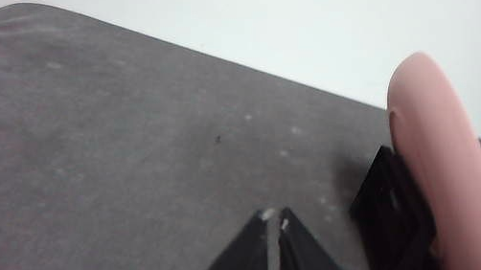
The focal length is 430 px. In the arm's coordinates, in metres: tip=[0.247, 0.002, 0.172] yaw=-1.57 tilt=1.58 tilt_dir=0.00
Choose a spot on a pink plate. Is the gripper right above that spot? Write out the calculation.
Pink plate: pixel (447, 175)
Going straight down, the gripper lands: below the picture
Error right in the picture ~ 0.118 m
Error up in the picture ~ 0.135 m
Picture right, in the arm's axes = (cos(yaw), sin(yaw)) = (cos(-1.57), sin(-1.57)) = (0.001, -1.000)
Picture up, in the arm's axes = (-sin(yaw), cos(yaw)) = (1.000, 0.001)
Move = error right * picture right + error up * picture up = 0.118 * (0.001, -1.000) + 0.135 * (1.000, 0.001) = (0.135, -0.118) m
Goal = tip + move = (0.247, 0.002) + (0.135, -0.118) = (0.382, -0.116) m
Length of the move = sqrt(0.135**2 + (-0.118)**2) = 0.179 m
Lined up (within 0.02 m)? 0.179 >= 0.02, so no
